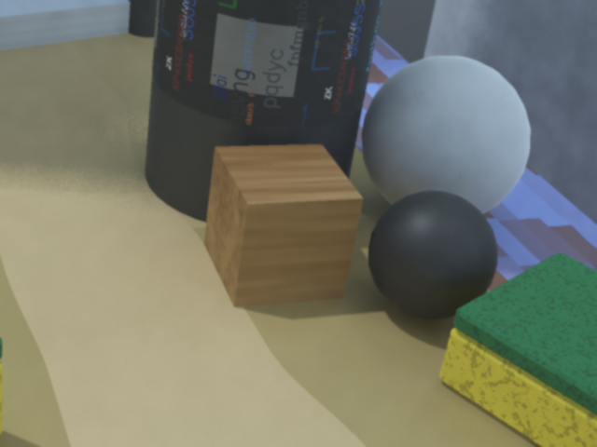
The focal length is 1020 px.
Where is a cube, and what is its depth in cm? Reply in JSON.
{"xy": [281, 223], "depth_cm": 30.1}
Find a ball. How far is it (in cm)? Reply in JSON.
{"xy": [446, 132], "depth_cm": 33.8}
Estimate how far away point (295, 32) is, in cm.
31.7
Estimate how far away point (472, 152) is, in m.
0.339
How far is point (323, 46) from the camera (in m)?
0.323
